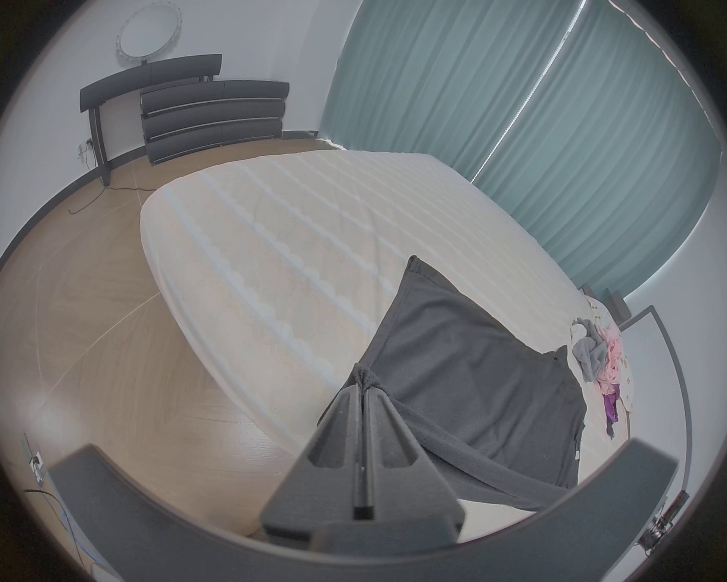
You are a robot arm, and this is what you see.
### Estimate depth: pixel [437, 396].
It's about 21.0 centimeters away.

### What's the spatial distance between pixel [416, 274] and pixel [437, 396]?
That's roughly 18.3 centimeters.

### Seen from the camera, which is farther off, pixel [419, 414] or pixel [416, 274]?
The more distant is pixel [416, 274].

### Find which of pixel [272, 413] and pixel [290, 163] lies farther from the camera.
pixel [290, 163]

### Given pixel [304, 169] and pixel [460, 310], return the one closer to the camera.
That would be pixel [460, 310].

### Compute the norm of the vector from pixel [272, 413] to pixel [419, 414].
I'd say 15.4 centimeters.

### Judging from the image, how far is pixel [304, 169] from pixel [460, 310]?
Around 44.4 centimeters.

